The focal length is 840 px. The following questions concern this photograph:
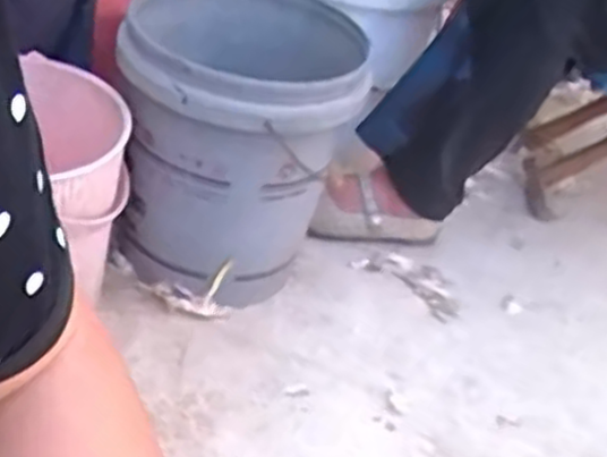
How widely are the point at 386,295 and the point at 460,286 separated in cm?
12.1

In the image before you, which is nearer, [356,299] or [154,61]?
[154,61]

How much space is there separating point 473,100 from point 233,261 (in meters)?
0.43

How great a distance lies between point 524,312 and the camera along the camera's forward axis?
4.105ft

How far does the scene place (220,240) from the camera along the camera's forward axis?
102.9 cm

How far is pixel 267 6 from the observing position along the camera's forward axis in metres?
1.12

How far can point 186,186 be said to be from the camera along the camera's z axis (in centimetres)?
97.5

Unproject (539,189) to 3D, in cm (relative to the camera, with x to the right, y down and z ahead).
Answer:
(39.2, -6.5, 149.4)

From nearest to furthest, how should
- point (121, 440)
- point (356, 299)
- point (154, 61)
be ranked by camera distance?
point (121, 440), point (154, 61), point (356, 299)

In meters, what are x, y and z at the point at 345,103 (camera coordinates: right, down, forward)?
(0.045, -0.138, 0.949)

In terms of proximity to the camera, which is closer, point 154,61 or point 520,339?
point 154,61

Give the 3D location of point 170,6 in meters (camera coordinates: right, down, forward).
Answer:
(-0.170, -0.284, 1.060)

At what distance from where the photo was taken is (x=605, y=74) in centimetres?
121.3

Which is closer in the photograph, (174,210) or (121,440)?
(121,440)

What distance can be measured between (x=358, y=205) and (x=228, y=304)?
10.18 inches

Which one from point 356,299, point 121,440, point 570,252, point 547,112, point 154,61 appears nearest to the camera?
point 121,440

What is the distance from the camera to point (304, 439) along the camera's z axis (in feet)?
3.18

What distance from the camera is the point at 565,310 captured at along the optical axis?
125.3cm

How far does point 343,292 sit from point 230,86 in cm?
40.4

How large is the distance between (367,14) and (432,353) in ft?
1.56

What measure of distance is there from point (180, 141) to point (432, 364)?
43.6 cm

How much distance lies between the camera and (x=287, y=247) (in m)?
1.14

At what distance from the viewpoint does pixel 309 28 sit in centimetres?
109.8
